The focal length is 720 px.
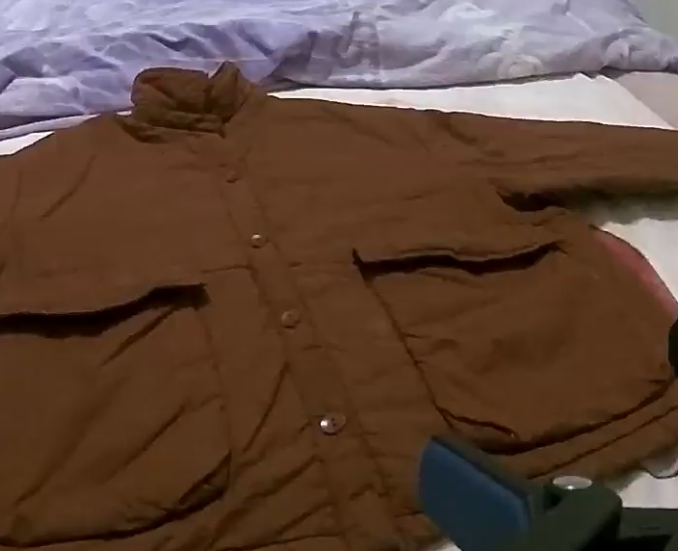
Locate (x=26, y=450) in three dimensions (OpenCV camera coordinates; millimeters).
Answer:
(-182, 105, 389)

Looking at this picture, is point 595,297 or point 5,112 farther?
point 5,112

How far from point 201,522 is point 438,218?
340 millimetres

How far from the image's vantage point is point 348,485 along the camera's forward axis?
0.389 m

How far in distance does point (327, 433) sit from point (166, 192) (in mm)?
317

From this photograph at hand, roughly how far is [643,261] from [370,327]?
286 millimetres

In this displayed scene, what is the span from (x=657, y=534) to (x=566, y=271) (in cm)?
49.7

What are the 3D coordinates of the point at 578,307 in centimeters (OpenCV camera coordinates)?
(18.4, 2.4, 52.9)

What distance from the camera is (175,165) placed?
68.4cm

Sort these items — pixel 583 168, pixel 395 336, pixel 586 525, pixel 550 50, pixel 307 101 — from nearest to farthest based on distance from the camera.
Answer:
pixel 586 525 → pixel 395 336 → pixel 583 168 → pixel 307 101 → pixel 550 50

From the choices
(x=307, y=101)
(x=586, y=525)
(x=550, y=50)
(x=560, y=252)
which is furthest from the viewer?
(x=550, y=50)

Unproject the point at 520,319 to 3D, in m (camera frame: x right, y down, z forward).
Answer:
(0.133, 0.031, 0.513)

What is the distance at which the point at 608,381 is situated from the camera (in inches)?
18.44

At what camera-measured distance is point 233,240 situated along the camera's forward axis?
582 millimetres

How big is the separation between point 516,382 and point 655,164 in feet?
1.274

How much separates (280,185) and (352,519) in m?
0.363

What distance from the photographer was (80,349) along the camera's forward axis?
0.462 m

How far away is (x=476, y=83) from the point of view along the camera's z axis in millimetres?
930

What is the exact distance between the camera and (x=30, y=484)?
37.0 cm

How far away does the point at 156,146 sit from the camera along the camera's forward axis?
0.712 meters

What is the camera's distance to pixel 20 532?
34.5 cm

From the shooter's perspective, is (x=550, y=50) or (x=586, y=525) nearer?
(x=586, y=525)
